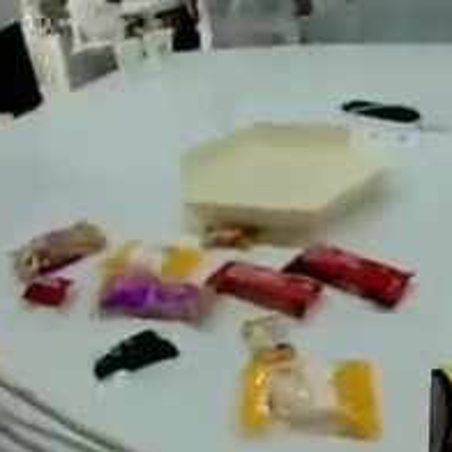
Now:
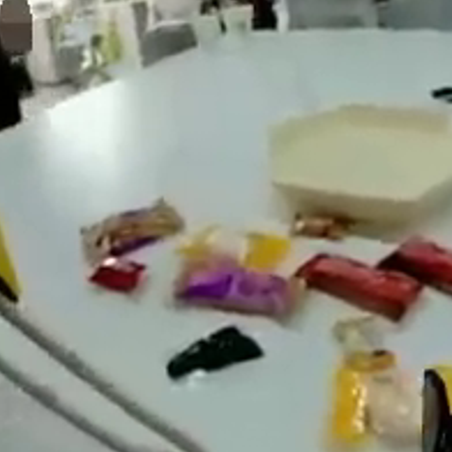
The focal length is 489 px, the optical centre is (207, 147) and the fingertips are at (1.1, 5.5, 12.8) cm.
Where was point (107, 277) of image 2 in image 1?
[37, 294]
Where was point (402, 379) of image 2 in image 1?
[302, 368]
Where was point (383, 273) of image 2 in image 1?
[288, 276]
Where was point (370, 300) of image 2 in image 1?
[275, 301]
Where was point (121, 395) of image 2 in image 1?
[70, 420]
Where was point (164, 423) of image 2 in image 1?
[111, 441]
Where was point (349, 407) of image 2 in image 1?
[254, 394]
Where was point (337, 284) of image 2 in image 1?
[246, 288]
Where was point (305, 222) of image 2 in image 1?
[216, 234]
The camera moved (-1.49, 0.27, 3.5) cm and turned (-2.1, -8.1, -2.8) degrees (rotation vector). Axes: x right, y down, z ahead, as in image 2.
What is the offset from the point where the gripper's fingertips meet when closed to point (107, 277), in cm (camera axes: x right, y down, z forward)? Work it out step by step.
Match in image 1: (37, 294)
Lens distortion: too large to triangulate
Depth ≈ 34.1 cm
Right of the camera ≈ -7.3 cm
Down from the camera ≈ 9.5 cm
From the fingertips = (right, down, depth) − fingertips = (-7.3, 9.5, 34.1) − (1.1, 5.5, 12.8) = (-8.4, 4.0, 21.3) cm
Between the fingers? no
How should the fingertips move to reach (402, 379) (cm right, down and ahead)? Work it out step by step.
Match in image 1: (302, 368)
Lens distortion: too large to triangulate
Depth ≈ 20.5 cm
Right of the camera ≈ 9.5 cm
Down from the camera ≈ 11.3 cm
From the fingertips = (right, down, depth) − fingertips = (9.5, 11.3, 20.5) − (1.1, 5.5, 12.8) = (8.4, 5.8, 7.7) cm
Between the fingers? no
